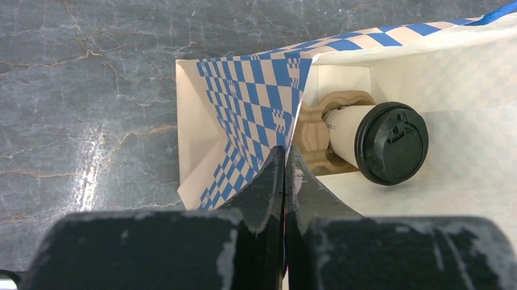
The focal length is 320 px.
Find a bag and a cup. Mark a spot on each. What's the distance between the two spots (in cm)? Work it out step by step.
Bag: at (494, 75), depth ≈ 29.5 cm
Cup: at (379, 133), depth ≈ 31.5 cm
Difference across the image ≈ 11.6 cm
Depth difference = 31.5 - 29.5 = 2.0 cm
Distance = √(difference across the image² + depth difference²) = √(11.6² + 2.0²) = 11.8 cm
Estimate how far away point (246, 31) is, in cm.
40.7
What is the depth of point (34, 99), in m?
0.31
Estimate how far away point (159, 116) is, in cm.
35.6
